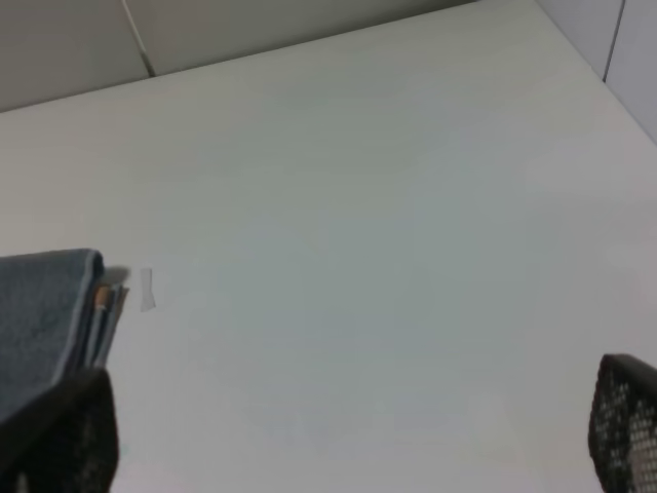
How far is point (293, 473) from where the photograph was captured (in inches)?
14.78

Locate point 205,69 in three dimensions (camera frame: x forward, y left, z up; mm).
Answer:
(658, 131, 186)

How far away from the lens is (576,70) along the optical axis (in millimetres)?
589

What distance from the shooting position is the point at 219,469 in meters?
0.38

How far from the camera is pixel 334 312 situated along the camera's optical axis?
0.45m

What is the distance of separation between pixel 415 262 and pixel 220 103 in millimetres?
276

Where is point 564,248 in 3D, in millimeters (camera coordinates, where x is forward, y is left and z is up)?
(460, -171, -1)

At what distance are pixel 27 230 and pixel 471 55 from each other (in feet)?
1.45

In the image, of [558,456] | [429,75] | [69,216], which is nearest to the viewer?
[558,456]

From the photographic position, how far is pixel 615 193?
0.49 meters

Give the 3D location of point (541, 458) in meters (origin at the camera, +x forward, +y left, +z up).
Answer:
(0.366, -0.122, -0.123)

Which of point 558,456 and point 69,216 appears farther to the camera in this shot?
point 69,216

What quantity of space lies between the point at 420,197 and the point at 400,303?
0.343 ft

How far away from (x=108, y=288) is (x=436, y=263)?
0.25 m

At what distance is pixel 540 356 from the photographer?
1.335 ft

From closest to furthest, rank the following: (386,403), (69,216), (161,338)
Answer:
(386,403)
(161,338)
(69,216)

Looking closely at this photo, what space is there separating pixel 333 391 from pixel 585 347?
166 millimetres

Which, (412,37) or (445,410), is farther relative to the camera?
(412,37)

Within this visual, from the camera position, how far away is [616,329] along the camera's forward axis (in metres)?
0.41

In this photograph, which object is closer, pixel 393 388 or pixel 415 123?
pixel 393 388

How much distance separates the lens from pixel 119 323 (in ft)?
1.51

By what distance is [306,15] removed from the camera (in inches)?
25.56

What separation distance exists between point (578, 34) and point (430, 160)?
20.9 cm
